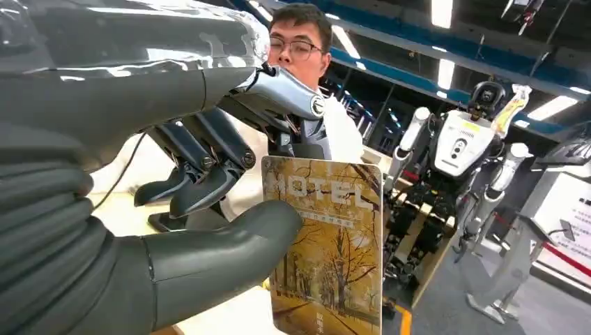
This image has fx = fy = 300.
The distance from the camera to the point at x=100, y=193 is 46.7 cm.
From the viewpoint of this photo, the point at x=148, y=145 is 54.6 cm away.
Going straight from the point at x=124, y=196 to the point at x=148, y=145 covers 10.4 cm.
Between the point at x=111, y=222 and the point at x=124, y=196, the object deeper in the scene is the point at x=124, y=196.
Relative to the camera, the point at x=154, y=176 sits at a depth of 58.7 cm.
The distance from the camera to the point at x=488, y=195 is 135.6 cm.
